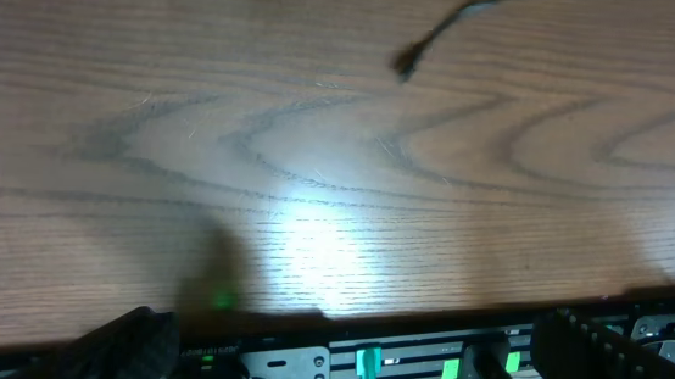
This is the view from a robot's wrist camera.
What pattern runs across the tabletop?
Wavy wood grain

Checking: how far is the point seen at (367, 350) from my camera right now? Reply in plain English.
The depth of the point seen at (367, 350) is 34.5 centimetres.

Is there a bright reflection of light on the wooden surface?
Yes, there is.

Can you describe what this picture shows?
A wooden surface with a bright glare on it, a dark thin object near the top, and black and metal equipment with green parts along the bottom edge.

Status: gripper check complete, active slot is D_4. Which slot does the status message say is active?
The active slot is D_4.

How far is the point seen at (367, 350) to the point seen at (406, 62)? Reply in plain English.
The actual distance between the point seen at (367, 350) and the point seen at (406, 62) is close to 24.2 centimetres.

